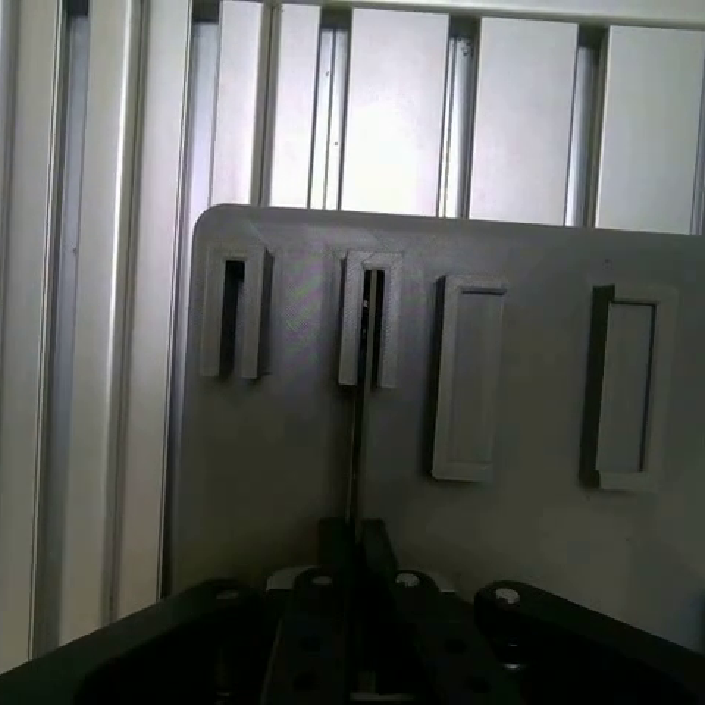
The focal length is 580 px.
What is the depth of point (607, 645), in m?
0.09
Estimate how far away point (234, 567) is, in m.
0.17
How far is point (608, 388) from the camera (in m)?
0.16
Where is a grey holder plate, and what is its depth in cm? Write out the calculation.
Pixel: (558, 447)
Opposite edges: (465, 591), (494, 223)
Span in pixels = sqrt((494 - 465)^2 + (591 - 223)^2) = 369 px
True span ≈ 10.9 cm
Distance = focal length * true span / span in pixels = 580 * 10.9 / 369 = 17.1 cm
